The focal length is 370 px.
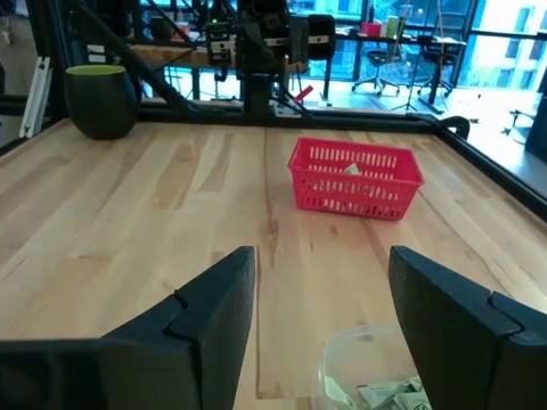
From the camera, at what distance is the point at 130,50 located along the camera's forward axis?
69.9 centimetres

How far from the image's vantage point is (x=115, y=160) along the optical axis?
550 mm

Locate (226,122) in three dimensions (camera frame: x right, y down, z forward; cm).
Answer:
(-9.1, -16.0, 72.8)

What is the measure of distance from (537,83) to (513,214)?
469.5 cm

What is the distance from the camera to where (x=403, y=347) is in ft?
0.883

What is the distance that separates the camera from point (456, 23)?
13.141ft

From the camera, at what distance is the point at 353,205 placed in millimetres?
420

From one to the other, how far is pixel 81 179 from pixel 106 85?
6.80 inches

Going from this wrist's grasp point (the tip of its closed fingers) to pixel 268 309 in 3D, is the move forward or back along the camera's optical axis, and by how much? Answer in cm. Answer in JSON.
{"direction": "forward", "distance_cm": 19.1}

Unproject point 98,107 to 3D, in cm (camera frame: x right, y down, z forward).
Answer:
(-26.9, -15.0, 58.6)

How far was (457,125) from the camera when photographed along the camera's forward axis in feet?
2.373

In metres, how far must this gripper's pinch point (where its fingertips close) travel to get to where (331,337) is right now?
0.189

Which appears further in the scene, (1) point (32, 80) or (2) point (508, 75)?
(2) point (508, 75)

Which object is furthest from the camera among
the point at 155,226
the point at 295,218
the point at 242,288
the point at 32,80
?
the point at 32,80

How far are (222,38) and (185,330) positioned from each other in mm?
514

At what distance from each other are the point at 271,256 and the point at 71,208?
236mm

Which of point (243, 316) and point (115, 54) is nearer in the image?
point (243, 316)

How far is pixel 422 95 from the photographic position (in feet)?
13.944

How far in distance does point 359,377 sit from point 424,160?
0.457 meters

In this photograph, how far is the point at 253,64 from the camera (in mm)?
526

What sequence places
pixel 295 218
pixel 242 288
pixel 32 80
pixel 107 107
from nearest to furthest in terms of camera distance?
pixel 242 288
pixel 295 218
pixel 107 107
pixel 32 80

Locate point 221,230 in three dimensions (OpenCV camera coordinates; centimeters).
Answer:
(-5.4, 2.7, 39.9)

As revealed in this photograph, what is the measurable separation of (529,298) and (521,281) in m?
0.026

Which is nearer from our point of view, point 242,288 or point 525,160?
point 242,288

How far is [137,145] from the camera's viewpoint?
61.2 centimetres

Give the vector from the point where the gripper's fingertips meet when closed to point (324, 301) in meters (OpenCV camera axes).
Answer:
(0.026, 0.063, 0.202)

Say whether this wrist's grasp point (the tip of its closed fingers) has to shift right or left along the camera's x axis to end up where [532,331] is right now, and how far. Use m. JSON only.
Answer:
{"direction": "right", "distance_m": 0.025}
